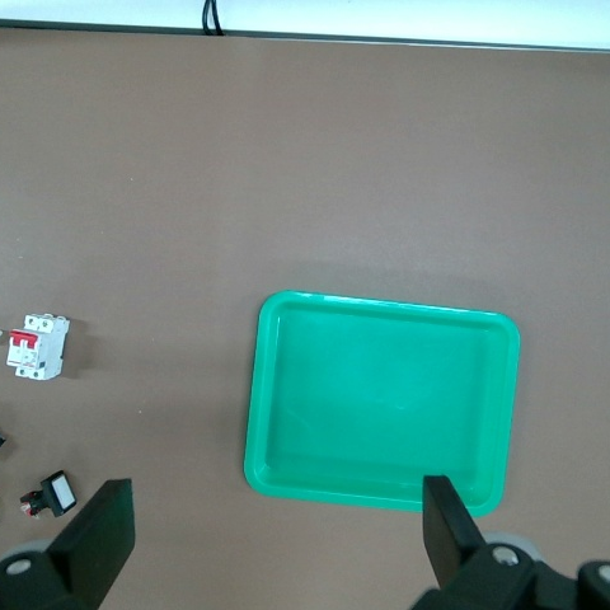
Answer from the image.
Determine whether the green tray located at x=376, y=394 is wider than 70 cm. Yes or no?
No.
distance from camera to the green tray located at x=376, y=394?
Around 65 cm.
